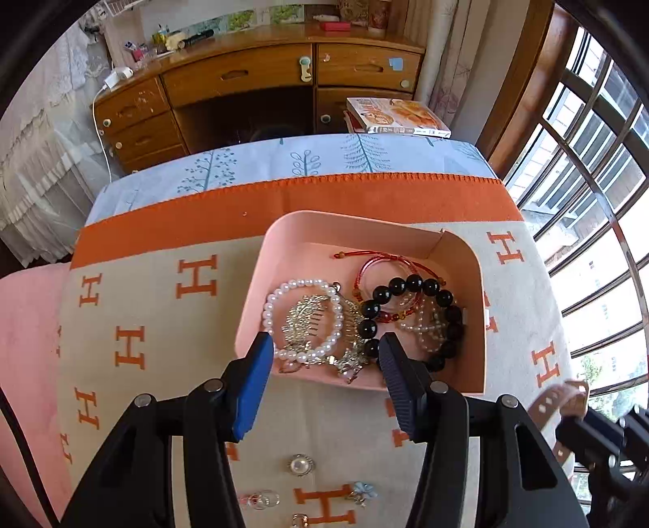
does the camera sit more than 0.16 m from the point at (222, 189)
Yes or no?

Yes.

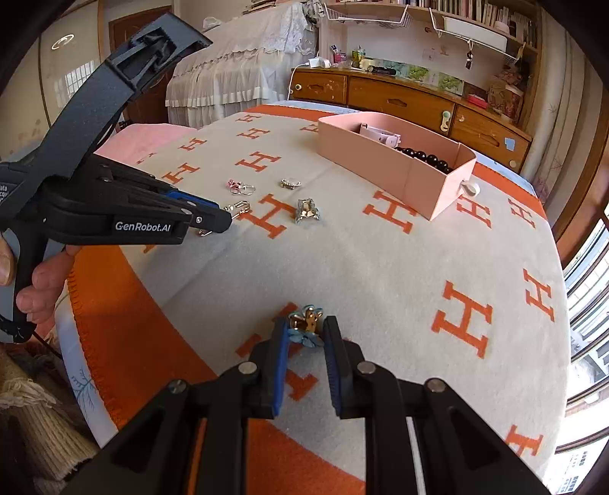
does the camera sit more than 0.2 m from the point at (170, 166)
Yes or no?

Yes.

